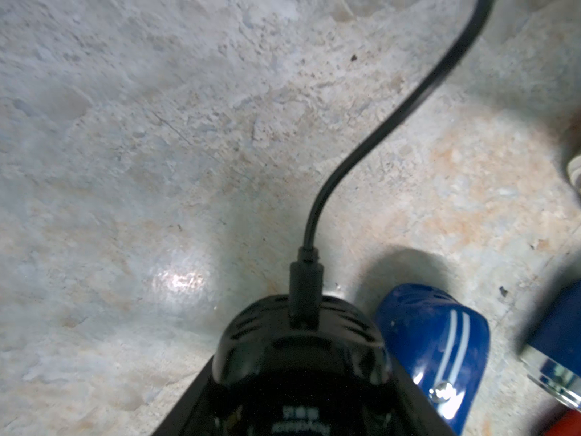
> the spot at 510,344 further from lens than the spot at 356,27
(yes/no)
yes
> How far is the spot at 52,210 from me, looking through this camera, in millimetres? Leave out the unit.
98
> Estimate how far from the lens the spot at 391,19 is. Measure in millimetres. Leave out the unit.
99
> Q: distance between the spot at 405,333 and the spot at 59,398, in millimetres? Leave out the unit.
156
